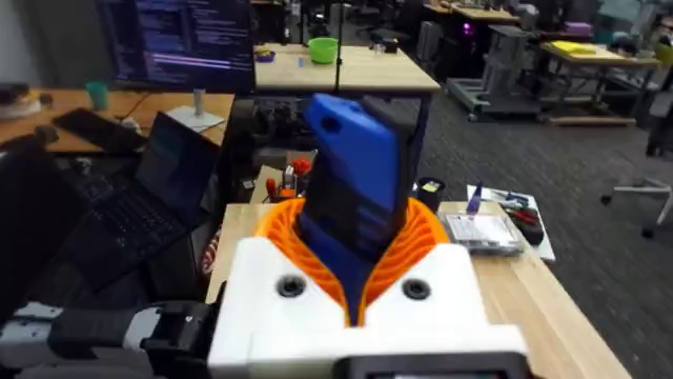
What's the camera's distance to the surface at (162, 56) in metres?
1.53 m
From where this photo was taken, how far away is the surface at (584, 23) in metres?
4.28 m
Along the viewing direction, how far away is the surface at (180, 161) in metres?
0.96 m
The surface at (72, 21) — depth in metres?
2.77 m
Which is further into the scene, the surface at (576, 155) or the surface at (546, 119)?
the surface at (546, 119)
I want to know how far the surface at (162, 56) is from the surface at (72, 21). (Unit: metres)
1.87 m
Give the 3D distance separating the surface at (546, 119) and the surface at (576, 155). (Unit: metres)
0.76 m
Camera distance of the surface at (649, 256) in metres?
2.43 m
